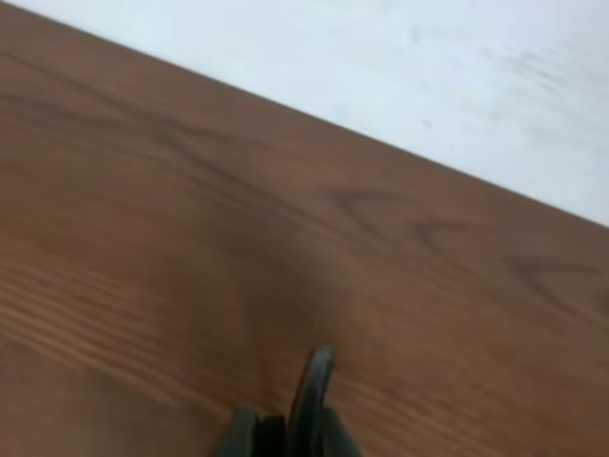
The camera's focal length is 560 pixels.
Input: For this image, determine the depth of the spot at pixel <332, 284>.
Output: 506 millimeters
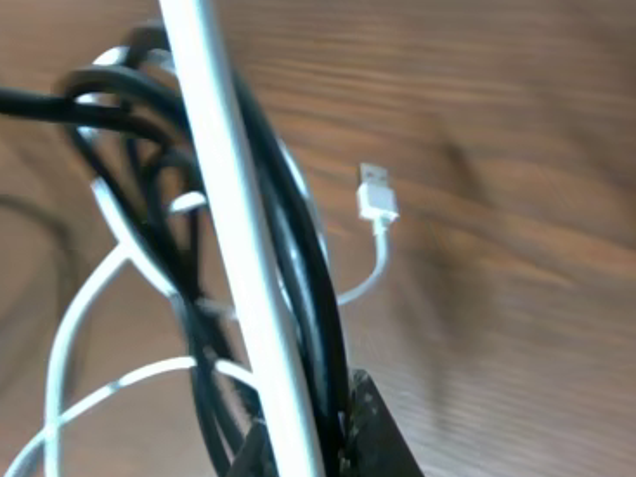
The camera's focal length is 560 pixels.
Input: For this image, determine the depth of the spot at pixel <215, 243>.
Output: 334 millimeters
